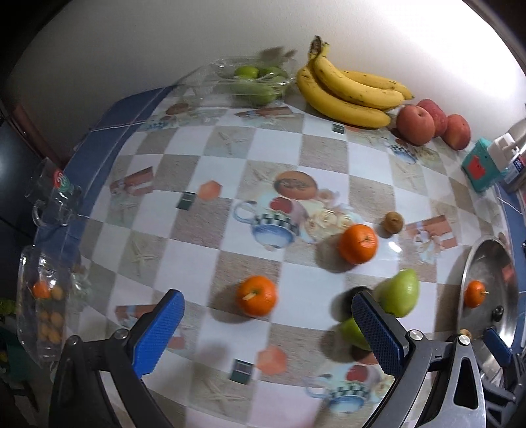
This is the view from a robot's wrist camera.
(1) What depth would a depth sensor at the camera report for the small orange at pixel column 256, row 296? [centimeters]
Solution: around 16.2 centimeters
(2) is the small orange at pixel column 256, row 296 thinner than 1 centimeter across
(yes/no)
Solution: no
(3) Compute the depth of the small brown fruit at pixel column 393, row 222 in camera coordinates. [centimeters]
Solution: around 18.9 centimeters
